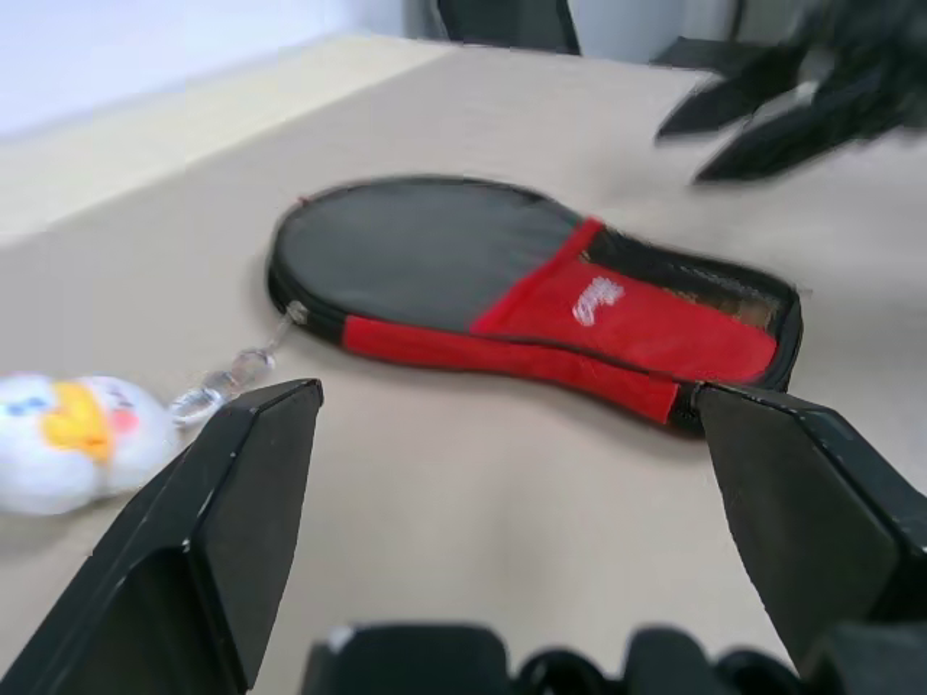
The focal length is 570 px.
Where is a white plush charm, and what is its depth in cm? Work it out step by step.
Location: (84, 440)
Endpoints: (89, 377), (89, 501)
Apparent size = 501 - 377 = 124 px
True size: about 4.5 cm
Distance from the camera = focal length * true size / apparent size = 570 * 4.5 / 124 = 20.7 cm
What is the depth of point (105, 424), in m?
0.199
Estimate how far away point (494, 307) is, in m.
0.267
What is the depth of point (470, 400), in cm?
25.2
